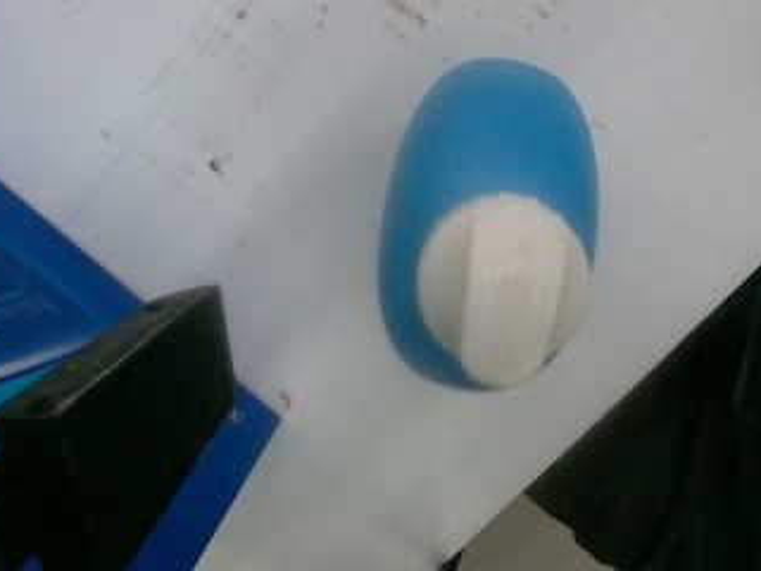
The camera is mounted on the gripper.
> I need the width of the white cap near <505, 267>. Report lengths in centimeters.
About 3.2 cm
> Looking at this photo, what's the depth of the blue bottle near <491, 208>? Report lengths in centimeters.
About 9.5 cm
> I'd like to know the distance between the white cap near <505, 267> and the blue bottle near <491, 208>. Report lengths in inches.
About 0.5 in
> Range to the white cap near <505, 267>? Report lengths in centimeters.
About 9.0 cm
